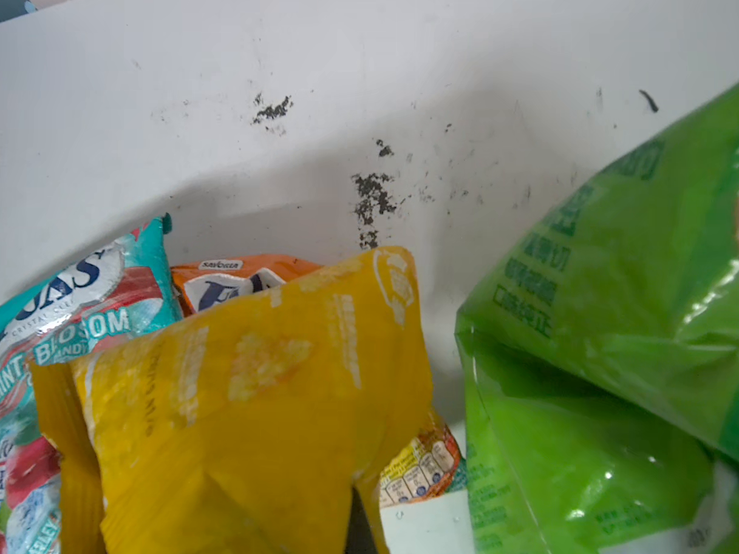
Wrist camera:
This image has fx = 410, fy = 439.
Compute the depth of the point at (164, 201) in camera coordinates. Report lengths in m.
~0.258 meters
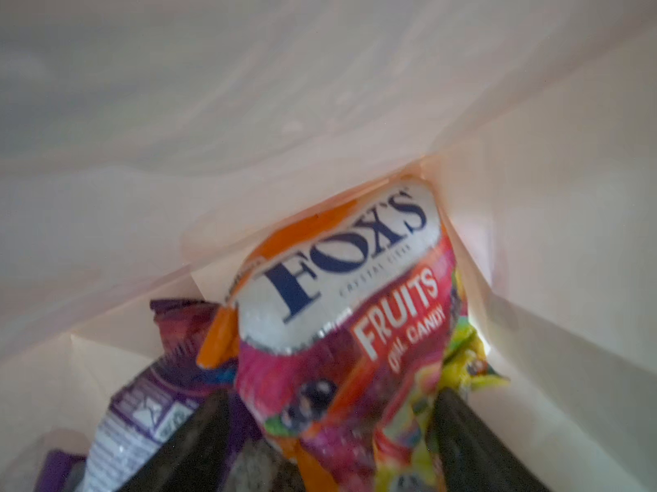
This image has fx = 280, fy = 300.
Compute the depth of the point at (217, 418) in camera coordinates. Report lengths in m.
~0.086 meters
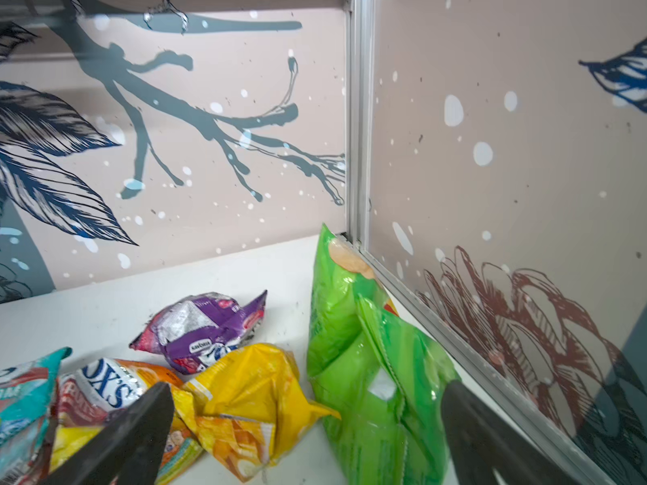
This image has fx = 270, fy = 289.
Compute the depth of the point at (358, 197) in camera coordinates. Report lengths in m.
~0.575 meters
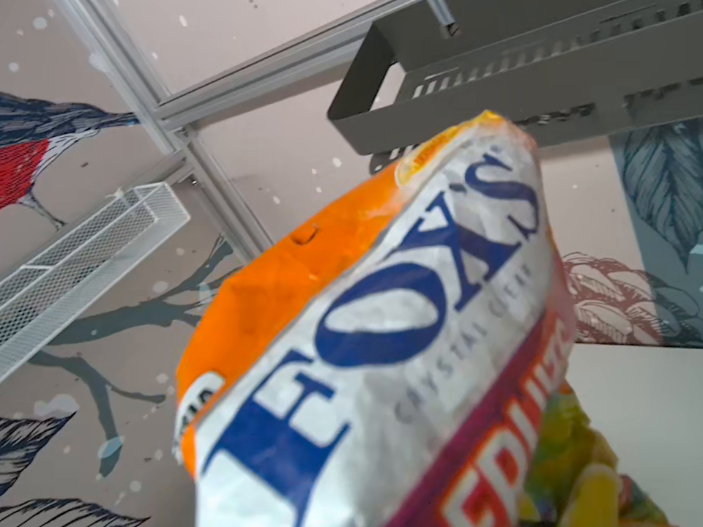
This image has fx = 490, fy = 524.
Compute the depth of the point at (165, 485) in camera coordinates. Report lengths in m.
~0.741 meters
